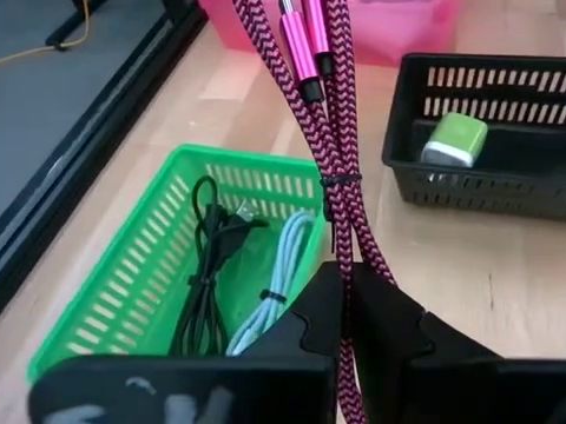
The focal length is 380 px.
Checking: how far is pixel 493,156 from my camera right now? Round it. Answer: 0.27 m
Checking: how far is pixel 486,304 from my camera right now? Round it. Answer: 0.21 m
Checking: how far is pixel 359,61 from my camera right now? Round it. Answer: 0.37 m
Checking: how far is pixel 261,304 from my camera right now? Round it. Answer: 0.22 m
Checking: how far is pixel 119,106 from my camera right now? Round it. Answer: 0.38 m
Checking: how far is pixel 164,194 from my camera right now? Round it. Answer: 0.25 m
